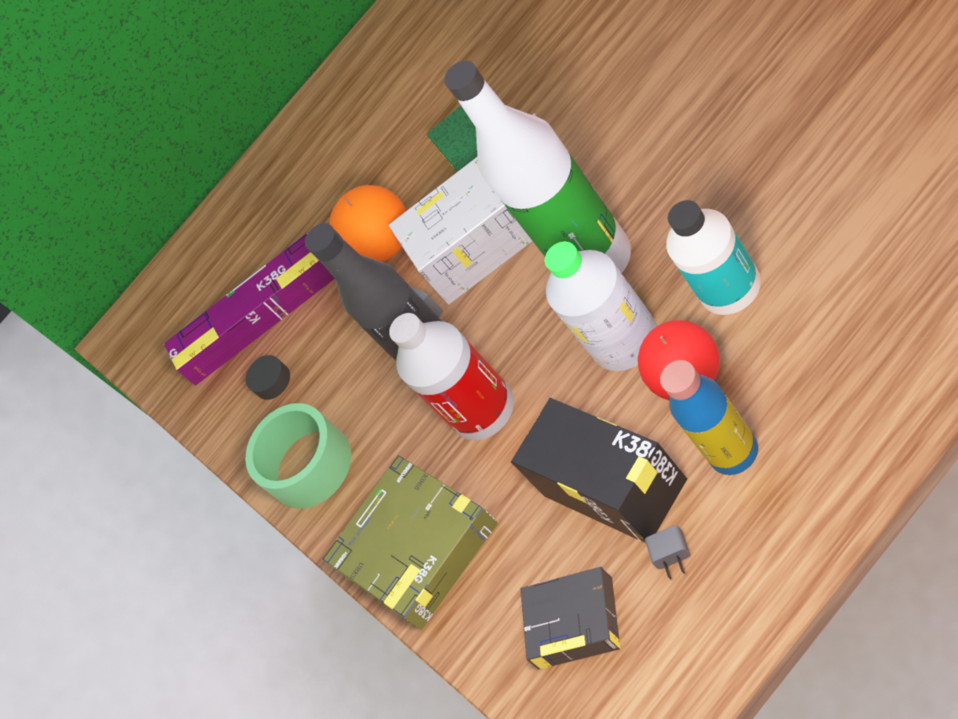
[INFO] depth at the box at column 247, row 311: 182 cm.
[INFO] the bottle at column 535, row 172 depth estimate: 153 cm.
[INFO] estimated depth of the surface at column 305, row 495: 169 cm.
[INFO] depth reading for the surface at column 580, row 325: 156 cm.
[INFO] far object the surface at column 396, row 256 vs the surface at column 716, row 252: The surface at column 396, row 256.
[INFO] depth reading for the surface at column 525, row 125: 152 cm.
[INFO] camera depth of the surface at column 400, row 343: 154 cm.
